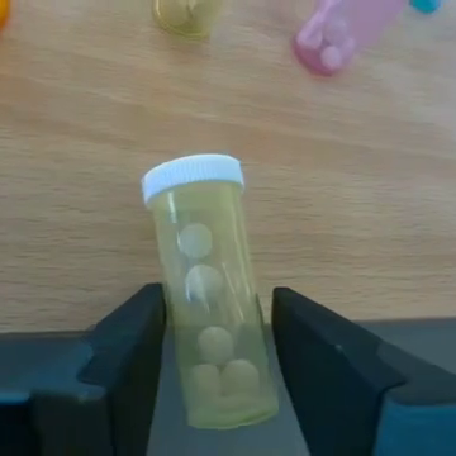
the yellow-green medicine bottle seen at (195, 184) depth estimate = 4 inches
